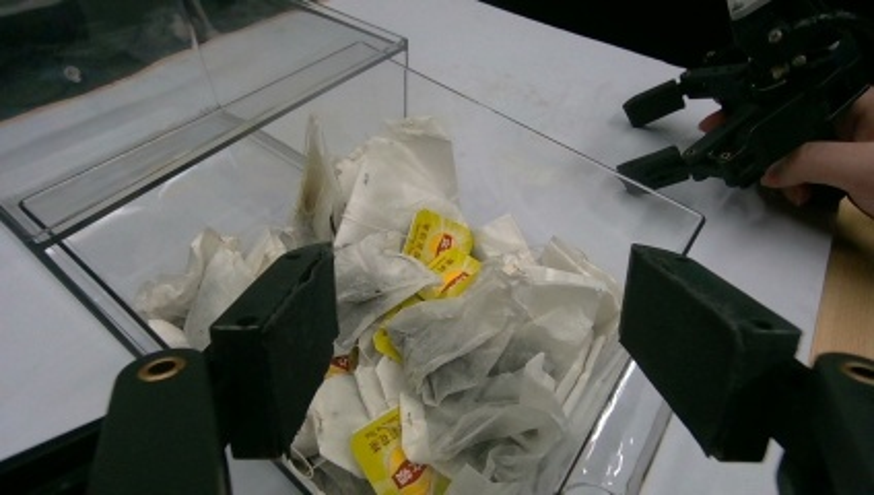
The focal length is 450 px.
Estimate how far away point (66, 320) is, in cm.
22.1
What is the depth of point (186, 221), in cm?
26.6
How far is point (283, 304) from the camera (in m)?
0.08
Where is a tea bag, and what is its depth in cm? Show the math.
Position in the image: (380, 275)
Edge pixels: (339, 251), (384, 310)
Size in the image = √((384 − 339)² + (310 − 251)²) = 74 px
Actual size ≈ 2.8 cm
Depth = focal length × actual size / size in the image = 450 × 2.8 / 74 = 17.0 cm
